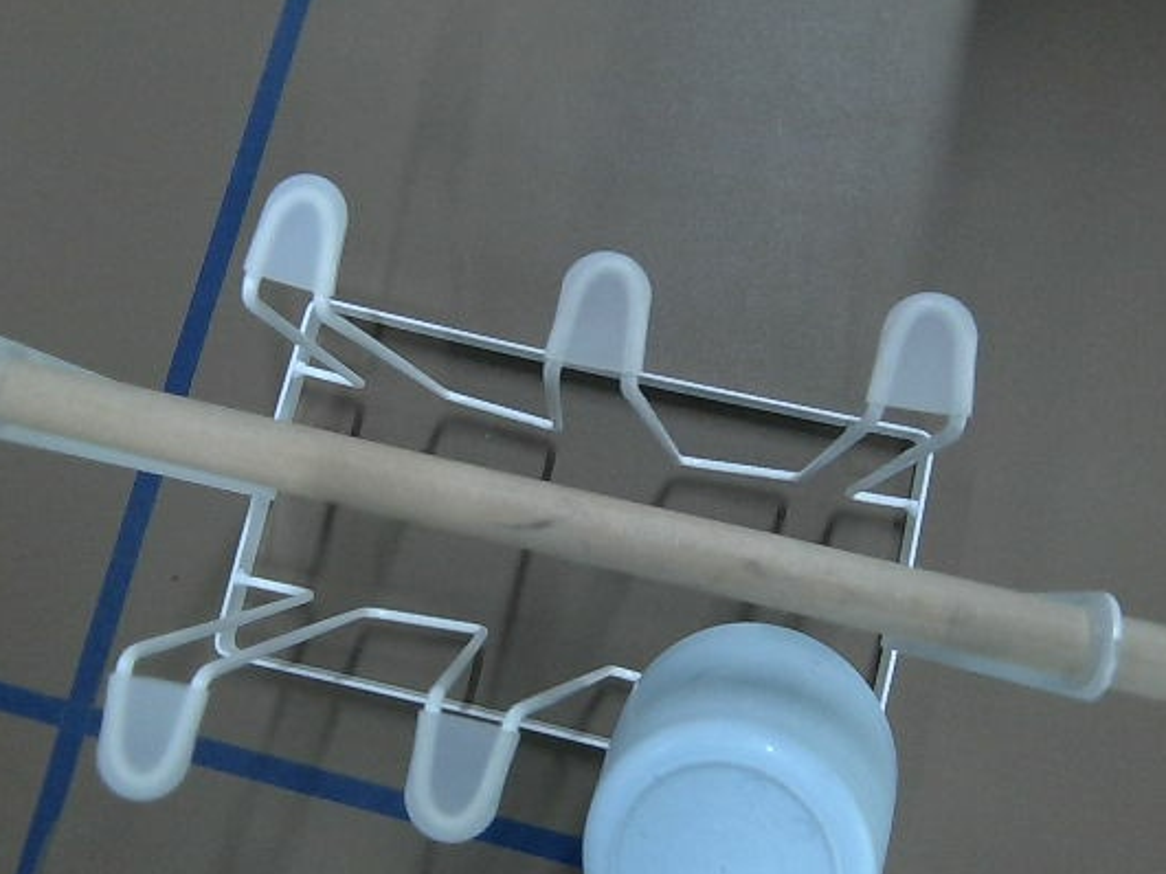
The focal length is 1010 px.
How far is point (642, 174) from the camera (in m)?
0.380
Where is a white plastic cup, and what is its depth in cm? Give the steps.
Location: (738, 822)
Edge pixels: (599, 786), (885, 843)
Span in pixels = √((885 − 599)² + (843 − 786)²) = 292 px
True span ≈ 5.7 cm
Distance = focal length × true span / span in pixels = 1010 × 5.7 / 292 = 19.7 cm
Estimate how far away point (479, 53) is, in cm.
39.0
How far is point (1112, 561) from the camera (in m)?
0.354
